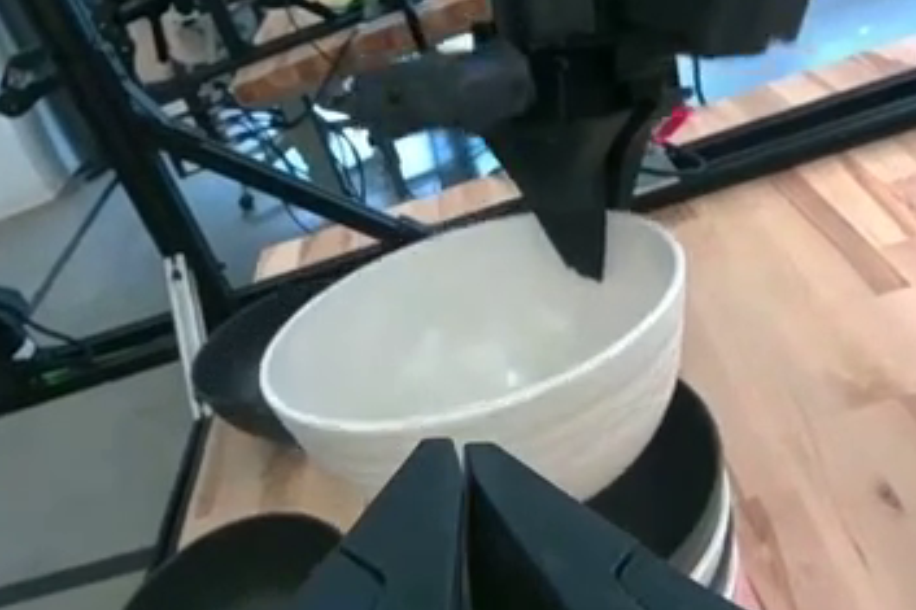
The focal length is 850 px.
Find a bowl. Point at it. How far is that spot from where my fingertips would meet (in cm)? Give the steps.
Where the fingertips would meet: at (482, 476), depth ≈ 10.9 cm
Bowl: at (465, 375), depth ≈ 36.5 cm
Forward = object depth - fingertip depth = 36.5 - 10.9 = 25.6 cm
Right of the fingertips ≈ 1.7 cm
Down from the fingertips ≈ 0.0 cm
Total distance = sqrt(forward^2 + right^2 + down^2) = sqrt(25.6^2 + 1.7^2 + 0.0^2) = 25.7 cm
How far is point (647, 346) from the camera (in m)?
0.25
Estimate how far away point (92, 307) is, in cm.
322.9
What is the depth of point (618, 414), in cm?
25.8
